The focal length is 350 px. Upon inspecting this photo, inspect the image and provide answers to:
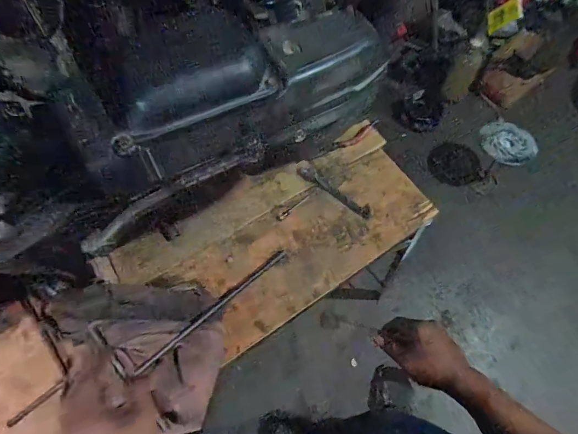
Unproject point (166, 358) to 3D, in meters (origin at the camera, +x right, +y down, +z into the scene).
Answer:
(-0.179, 0.209, 0.544)

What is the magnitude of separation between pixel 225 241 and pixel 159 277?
12.3 centimetres

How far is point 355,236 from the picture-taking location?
638 mm

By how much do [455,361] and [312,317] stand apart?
0.229m

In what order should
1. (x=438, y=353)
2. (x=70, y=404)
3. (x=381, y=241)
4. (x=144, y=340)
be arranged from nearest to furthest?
(x=70, y=404)
(x=438, y=353)
(x=144, y=340)
(x=381, y=241)

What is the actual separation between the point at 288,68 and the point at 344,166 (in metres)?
0.364

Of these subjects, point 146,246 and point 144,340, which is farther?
point 146,246

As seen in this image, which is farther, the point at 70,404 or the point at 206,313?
the point at 206,313

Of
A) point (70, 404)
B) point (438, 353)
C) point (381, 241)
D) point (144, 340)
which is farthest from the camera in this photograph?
point (381, 241)

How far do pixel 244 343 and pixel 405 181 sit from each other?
0.418 m

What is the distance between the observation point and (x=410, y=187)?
671 mm

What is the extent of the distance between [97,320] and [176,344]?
125 mm

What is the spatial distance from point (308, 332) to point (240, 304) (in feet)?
0.405

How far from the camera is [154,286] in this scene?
2.014 ft

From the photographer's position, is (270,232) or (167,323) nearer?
(167,323)

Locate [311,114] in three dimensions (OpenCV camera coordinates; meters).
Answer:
(0.025, -0.110, 0.380)

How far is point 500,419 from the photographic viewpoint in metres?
0.371

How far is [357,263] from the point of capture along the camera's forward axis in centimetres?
61.5

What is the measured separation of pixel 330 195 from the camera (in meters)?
0.679

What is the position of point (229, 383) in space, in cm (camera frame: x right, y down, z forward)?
(-8.8, 25.0, 54.5)

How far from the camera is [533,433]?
1.148 ft

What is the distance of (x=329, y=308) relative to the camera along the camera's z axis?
0.578 metres

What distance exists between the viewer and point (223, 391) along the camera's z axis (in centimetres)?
53.8
